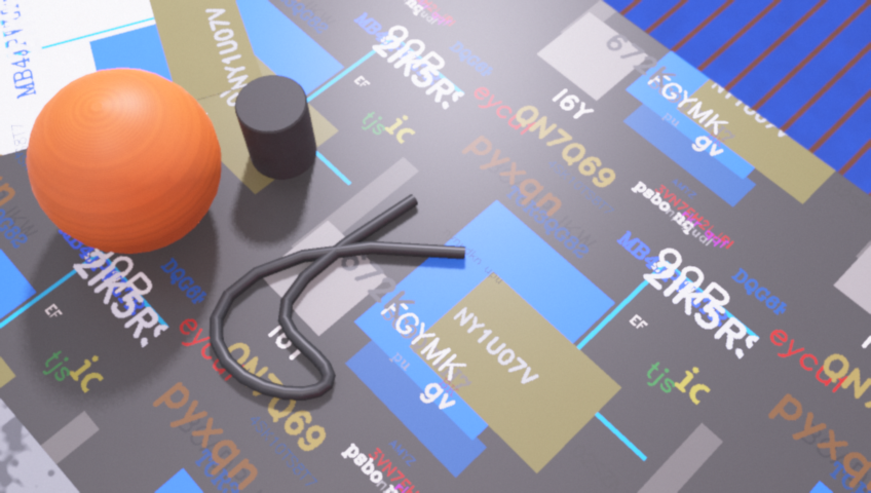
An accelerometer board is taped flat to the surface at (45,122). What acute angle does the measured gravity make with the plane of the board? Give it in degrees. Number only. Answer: 54
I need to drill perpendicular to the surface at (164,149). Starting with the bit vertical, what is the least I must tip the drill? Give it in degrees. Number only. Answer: 48
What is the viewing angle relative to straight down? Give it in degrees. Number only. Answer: 28
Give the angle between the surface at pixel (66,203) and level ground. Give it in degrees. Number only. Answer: 63
